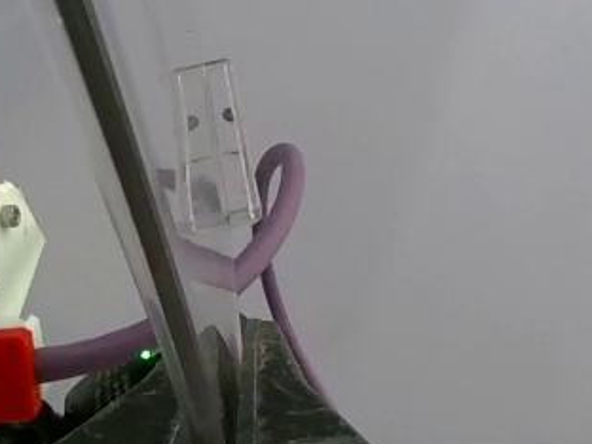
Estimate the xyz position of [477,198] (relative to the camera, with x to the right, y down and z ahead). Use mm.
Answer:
(163, -21, 681)

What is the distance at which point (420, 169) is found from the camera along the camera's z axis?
67.1cm

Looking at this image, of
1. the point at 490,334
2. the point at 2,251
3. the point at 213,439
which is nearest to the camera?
the point at 213,439

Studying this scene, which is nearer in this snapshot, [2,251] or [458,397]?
[2,251]

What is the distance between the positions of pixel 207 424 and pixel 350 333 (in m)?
0.643

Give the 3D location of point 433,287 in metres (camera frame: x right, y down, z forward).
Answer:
(0.130, 0.062, 0.710)

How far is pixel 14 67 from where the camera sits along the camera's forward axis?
643 millimetres

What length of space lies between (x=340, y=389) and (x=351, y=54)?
0.329m

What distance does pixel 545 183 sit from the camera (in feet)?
2.223

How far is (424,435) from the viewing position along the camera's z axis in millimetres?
769

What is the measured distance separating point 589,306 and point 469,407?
0.503 feet

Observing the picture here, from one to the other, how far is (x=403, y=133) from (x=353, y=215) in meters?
0.085

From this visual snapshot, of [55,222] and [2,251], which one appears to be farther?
[55,222]

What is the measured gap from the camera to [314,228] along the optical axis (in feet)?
2.256

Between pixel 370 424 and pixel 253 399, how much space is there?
69.4cm

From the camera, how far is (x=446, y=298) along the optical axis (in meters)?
0.715

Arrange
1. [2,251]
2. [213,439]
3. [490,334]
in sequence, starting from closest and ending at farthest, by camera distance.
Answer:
1. [213,439]
2. [2,251]
3. [490,334]

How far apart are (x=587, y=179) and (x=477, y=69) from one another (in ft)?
0.474

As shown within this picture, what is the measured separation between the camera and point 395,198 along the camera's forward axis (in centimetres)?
67.9

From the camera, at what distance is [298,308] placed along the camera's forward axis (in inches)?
28.10

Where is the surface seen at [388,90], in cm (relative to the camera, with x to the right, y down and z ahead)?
(7.8, -11.2, 64.6)

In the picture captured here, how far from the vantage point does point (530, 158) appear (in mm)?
670
